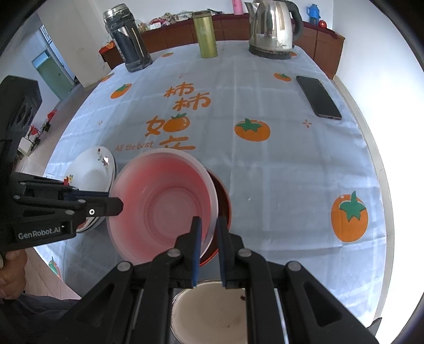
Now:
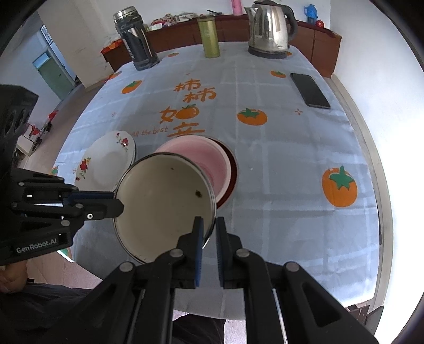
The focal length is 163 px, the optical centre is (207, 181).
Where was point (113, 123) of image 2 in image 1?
[99, 134]
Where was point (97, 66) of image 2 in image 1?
[96, 66]
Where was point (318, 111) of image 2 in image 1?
[328, 123]
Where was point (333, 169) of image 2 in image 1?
[344, 196]
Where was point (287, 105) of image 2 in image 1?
[293, 116]
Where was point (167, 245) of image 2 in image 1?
hidden
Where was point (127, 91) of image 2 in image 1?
[116, 96]
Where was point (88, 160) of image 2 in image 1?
[70, 177]
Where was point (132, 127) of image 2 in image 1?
[117, 140]
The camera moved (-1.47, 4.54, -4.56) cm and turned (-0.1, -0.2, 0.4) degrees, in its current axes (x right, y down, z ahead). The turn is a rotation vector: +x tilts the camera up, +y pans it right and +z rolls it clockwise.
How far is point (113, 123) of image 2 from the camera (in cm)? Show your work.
Match in image 1: (99, 134)
Lens distortion: too large to triangulate
Estimated depth ≈ 40.8 cm
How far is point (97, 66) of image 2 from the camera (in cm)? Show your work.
Match in image 1: (96, 66)
Lens distortion: too large to triangulate
Estimated depth ≈ 221.5 cm
